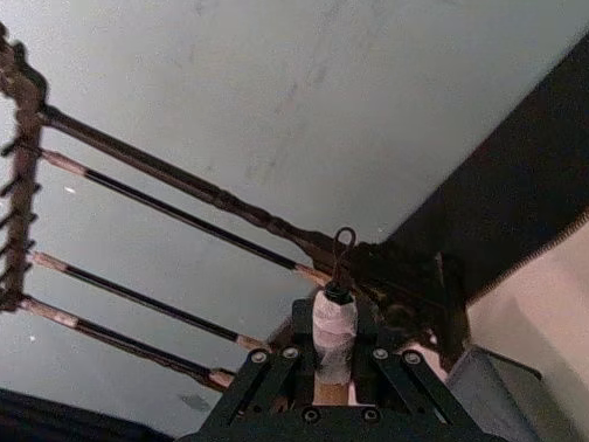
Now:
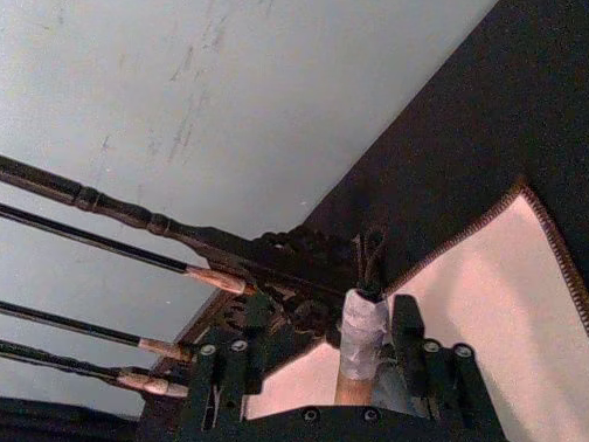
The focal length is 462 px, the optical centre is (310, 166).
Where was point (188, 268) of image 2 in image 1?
[297, 265]
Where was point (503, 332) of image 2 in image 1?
[583, 331]
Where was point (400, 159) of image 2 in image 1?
[477, 188]
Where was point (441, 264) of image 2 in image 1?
[520, 278]
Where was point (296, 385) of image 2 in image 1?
hidden
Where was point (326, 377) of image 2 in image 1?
hidden
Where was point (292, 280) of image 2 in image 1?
[384, 283]
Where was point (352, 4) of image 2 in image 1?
[439, 50]
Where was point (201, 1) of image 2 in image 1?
[309, 46]
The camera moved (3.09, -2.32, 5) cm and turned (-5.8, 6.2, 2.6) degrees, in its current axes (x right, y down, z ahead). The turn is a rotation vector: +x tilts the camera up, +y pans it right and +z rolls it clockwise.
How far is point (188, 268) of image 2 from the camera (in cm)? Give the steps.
Same point in image 1: (297, 265)
Lens distortion: small
Corrected for the turn = (297, 265) rotated by (5.8, -6.2, -2.6) degrees = (251, 219)
Shift in x = 251 − 188 = 63 px
Pixels from centre = 251 − 310 = -59 px
Depth = (focal length × move right − pixels from centre × move ahead) ÷ shift = (462 × 3.09 − (-59) × 5) ÷ 63 = (1427.58 − (-295)) ÷ 63 = 1722.58 ÷ 63 = 27.3 cm
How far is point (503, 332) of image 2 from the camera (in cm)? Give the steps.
Same point in image 1: (583, 331)
Lens distortion: small
Corrected for the turn = (583, 331) rotated by (5.8, -6.2, -2.6) degrees = (518, 262)
Shift in y = 262 − 332 = -70 px
Pixels from centre = 262 − 166 = 96 px
Depth = (focal length × move down − pixels from centre × move ahead) ÷ shift = (462 × (-2.32) − 96 × 5) ÷ (-70) = (-1071.84 − 480) ÷ (-70) = -1551.84 ÷ (-70) = 22.2 cm
